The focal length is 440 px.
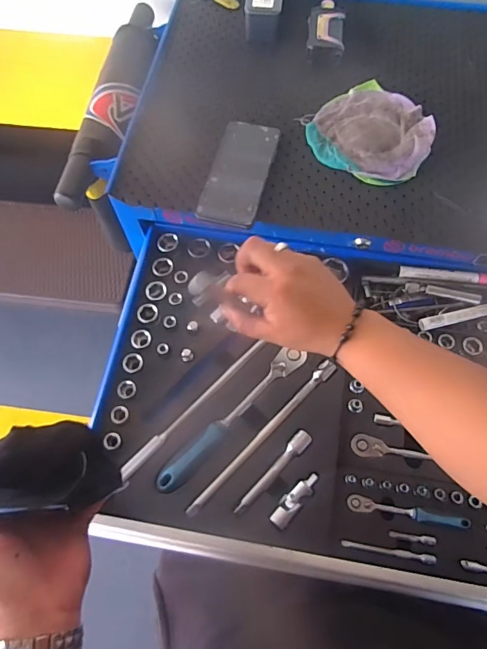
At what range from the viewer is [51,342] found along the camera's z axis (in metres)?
1.456

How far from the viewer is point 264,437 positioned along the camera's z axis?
1.722 feet

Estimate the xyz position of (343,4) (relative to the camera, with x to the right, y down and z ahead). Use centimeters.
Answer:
(15.3, -49.3, 67.6)

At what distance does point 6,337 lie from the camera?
1453 millimetres

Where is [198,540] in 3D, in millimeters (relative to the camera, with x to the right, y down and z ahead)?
(-47, 225, 457)

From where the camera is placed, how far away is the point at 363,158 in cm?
55.6

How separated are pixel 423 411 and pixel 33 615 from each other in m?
0.355

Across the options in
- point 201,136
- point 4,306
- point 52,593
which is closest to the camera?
point 52,593

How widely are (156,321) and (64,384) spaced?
1062mm

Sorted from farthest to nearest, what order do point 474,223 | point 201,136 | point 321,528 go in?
point 201,136 → point 474,223 → point 321,528

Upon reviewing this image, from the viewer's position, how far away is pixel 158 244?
618 mm

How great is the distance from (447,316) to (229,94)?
1.428 ft

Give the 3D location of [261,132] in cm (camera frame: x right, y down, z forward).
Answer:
(2.4, -25.8, 59.0)

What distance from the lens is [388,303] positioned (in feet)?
1.948

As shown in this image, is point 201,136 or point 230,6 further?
point 230,6

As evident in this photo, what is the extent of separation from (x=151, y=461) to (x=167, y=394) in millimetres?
83

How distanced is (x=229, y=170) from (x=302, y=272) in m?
0.231

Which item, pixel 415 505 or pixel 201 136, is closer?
pixel 415 505

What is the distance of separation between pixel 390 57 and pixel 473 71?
0.411 feet

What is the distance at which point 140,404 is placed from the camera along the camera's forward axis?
542mm

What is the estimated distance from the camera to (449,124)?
602 mm

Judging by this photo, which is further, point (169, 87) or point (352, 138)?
point (169, 87)

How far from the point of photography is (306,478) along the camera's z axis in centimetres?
50.3
